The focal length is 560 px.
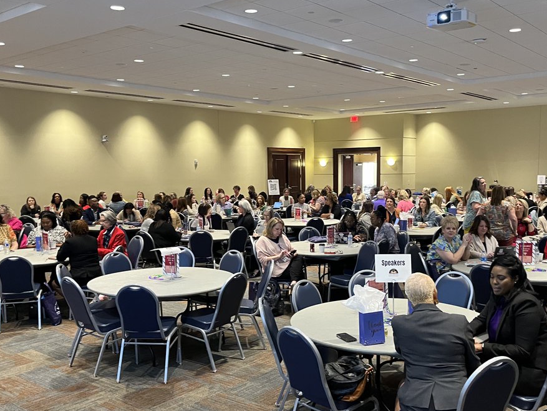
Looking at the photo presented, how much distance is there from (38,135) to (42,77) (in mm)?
2766

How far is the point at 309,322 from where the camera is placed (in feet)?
13.5

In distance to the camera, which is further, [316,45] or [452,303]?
[316,45]

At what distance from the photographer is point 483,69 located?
1145 centimetres

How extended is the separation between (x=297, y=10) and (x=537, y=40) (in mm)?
4139

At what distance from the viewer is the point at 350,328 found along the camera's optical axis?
396 centimetres

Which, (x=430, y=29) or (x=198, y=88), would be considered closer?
(x=430, y=29)

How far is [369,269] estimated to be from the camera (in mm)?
6739

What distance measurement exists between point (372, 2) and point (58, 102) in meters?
10.6

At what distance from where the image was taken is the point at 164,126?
17.5 meters

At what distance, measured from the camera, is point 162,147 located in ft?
57.4

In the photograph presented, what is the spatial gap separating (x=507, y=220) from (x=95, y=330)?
509 cm

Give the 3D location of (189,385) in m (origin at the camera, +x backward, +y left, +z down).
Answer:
(-5.07, 0.76, 1.63)

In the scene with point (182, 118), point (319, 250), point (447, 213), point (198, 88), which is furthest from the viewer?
point (182, 118)

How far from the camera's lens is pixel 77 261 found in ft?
22.8

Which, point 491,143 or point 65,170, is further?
point 491,143

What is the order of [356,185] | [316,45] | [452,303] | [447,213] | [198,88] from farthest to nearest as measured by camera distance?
[356,185] → [198,88] → [447,213] → [316,45] → [452,303]

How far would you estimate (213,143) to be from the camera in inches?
749

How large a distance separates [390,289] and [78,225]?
3.84 meters

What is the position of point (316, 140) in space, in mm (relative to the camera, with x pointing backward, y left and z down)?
(-23174, -1779, -2671)

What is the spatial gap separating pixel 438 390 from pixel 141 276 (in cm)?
389

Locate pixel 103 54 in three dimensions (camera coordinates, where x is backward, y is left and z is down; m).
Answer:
(-9.93, 2.92, -2.59)

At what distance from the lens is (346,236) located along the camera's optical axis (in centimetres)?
820
